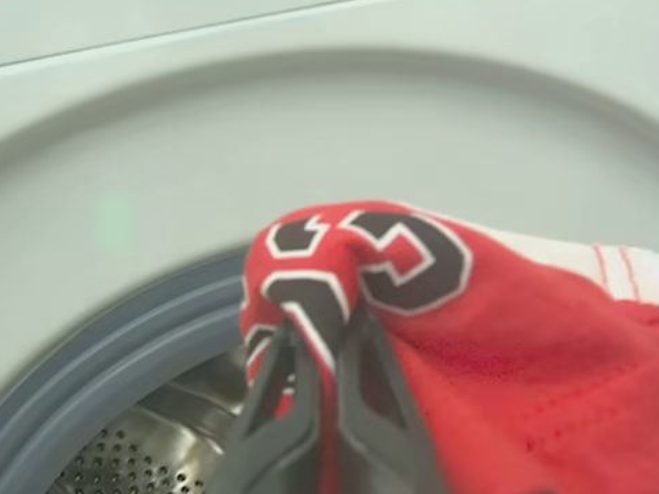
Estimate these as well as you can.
Operator: how about the spot at pixel (513, 134), is it farther than 0.1 m from the camera
A: Yes
B: No
Robot: A
Operator: For this image, determine the depth of the spot at pixel (207, 81).
A: 0.962 m
B: 0.454 m
C: 0.215 m
Robot: C
Operator: What's the distance to the spot at pixel (650, 174) from the camera position?
A: 0.253 m
B: 0.542 m
Robot: A
